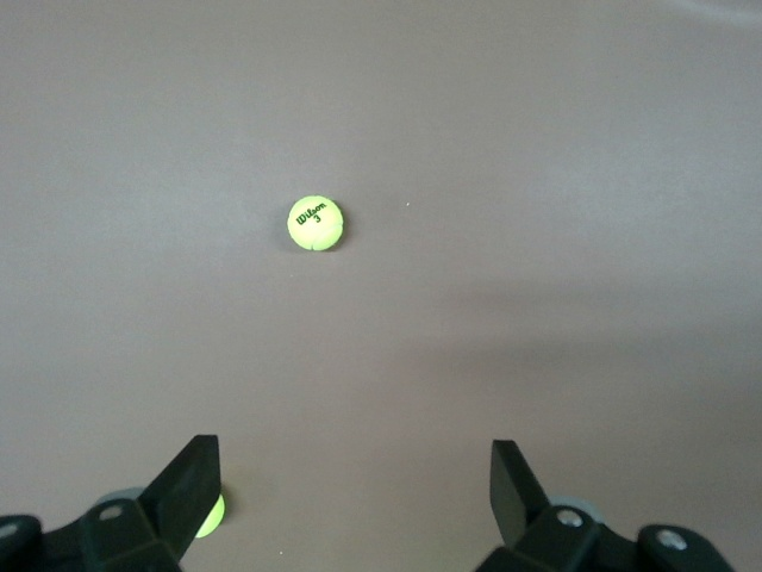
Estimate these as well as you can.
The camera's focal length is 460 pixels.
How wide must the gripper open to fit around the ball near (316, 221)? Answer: From the image, the width of the ball near (316, 221) is estimated at 7 centimetres.
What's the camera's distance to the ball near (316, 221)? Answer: The depth of the ball near (316, 221) is 56 centimetres.
